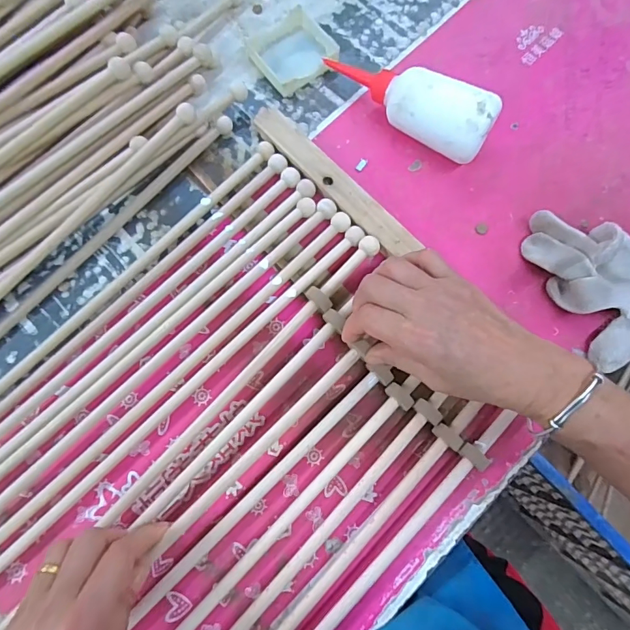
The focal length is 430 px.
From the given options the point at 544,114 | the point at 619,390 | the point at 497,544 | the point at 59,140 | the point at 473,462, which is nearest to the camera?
the point at 619,390

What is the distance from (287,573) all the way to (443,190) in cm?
36.9

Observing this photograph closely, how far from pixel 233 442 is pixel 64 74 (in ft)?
1.249

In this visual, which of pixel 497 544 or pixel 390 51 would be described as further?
pixel 497 544

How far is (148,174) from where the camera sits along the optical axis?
421 mm

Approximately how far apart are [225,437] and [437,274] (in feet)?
0.727

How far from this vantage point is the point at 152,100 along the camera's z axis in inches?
16.28

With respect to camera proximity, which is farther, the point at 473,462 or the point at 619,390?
the point at 473,462

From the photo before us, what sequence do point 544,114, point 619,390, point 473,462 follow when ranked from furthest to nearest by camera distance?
point 544,114 > point 473,462 > point 619,390

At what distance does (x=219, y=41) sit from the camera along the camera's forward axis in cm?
45.8

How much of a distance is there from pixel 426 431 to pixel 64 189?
40.0 cm

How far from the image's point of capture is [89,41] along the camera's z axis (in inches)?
16.07

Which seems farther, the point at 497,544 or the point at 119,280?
the point at 497,544

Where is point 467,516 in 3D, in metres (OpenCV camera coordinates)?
(0.126, 0.167, 0.355)

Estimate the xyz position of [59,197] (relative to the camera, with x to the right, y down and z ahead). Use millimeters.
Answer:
(-243, -111, 401)

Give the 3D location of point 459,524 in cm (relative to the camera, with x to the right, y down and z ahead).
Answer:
(12.0, 17.3, 35.4)

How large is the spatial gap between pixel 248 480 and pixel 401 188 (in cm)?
30.8

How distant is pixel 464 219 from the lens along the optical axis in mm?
413

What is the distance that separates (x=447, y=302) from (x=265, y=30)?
36.7cm

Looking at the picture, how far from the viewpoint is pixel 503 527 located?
3.082ft

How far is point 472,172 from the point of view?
421mm

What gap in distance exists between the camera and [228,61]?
1.482 ft

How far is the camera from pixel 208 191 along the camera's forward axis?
0.415 metres
